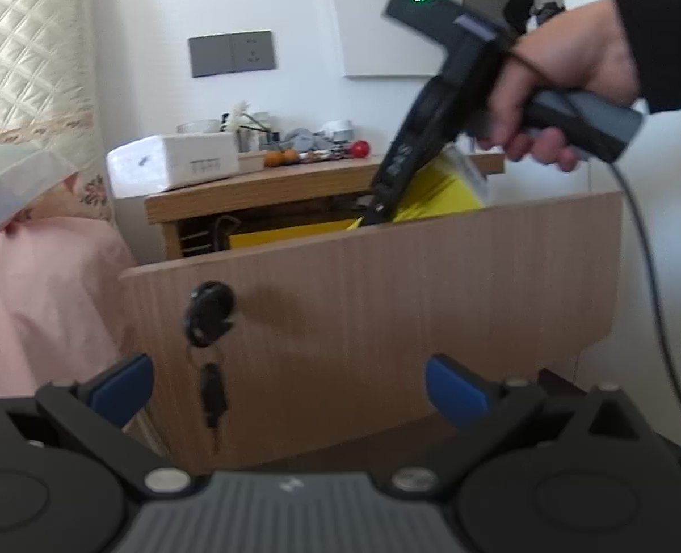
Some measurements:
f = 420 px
Distance from camera: which is greater, the point at [440, 194] or the hanging key at [210, 319]?
I think the point at [440, 194].
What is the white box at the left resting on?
The white box is resting on the wooden top of the cabinet.
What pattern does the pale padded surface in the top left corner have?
It has a quilted pattern of stitched diamond shapes.
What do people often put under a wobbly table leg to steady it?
A folded piece of paper
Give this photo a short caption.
Handheld gripper reaching into an open drawer
